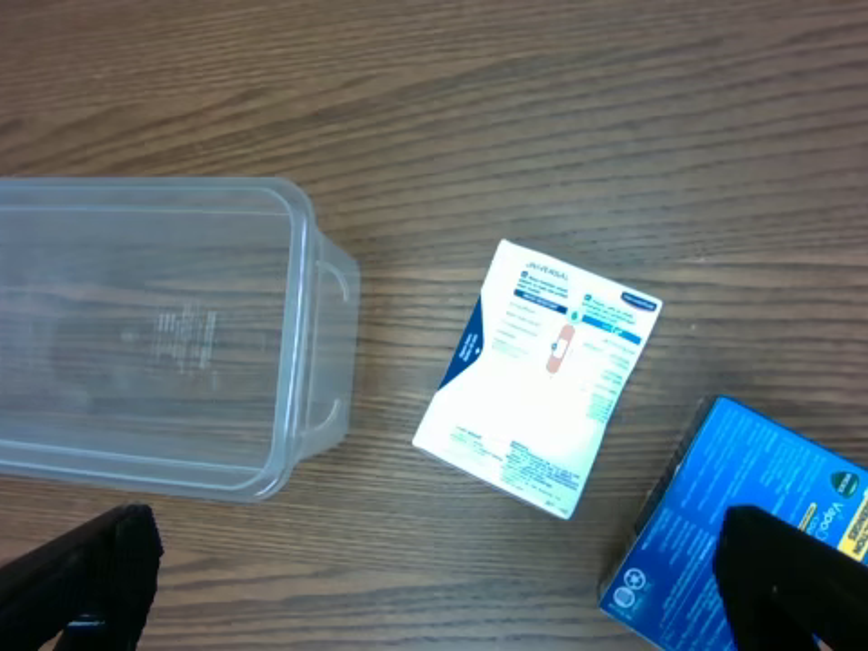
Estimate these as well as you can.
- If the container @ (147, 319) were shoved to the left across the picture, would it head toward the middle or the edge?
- the edge
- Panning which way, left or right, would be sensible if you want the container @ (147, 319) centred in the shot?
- left
